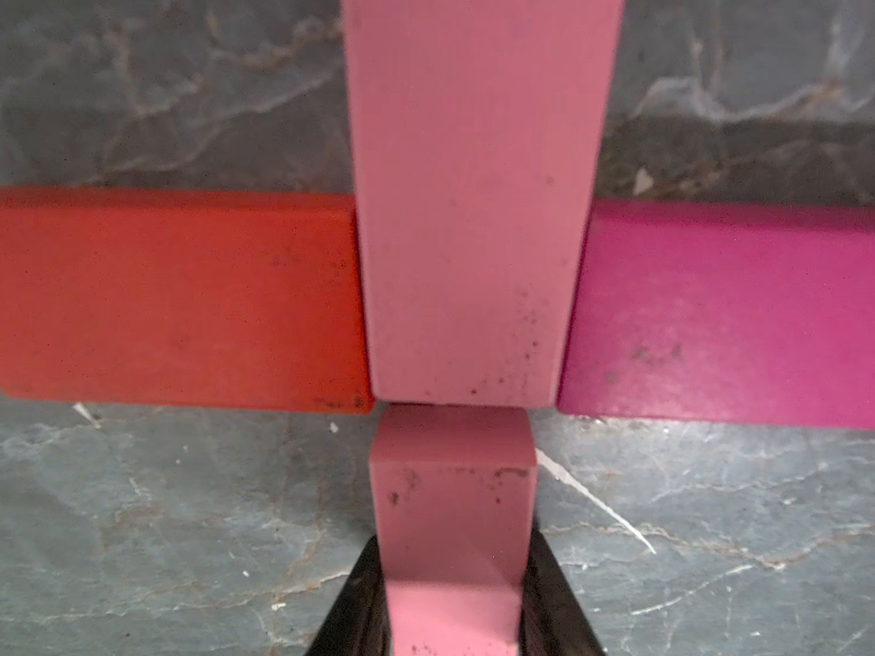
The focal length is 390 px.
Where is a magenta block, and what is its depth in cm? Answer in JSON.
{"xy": [779, 317], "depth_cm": 5.2}
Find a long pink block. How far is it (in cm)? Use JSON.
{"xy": [472, 202], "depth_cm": 4.8}
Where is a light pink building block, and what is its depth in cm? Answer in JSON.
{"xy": [452, 484], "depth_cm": 6.8}
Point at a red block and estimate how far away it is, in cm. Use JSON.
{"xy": [153, 299], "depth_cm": 5.5}
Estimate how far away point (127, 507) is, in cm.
9.5
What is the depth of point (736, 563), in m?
0.095
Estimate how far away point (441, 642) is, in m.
0.083
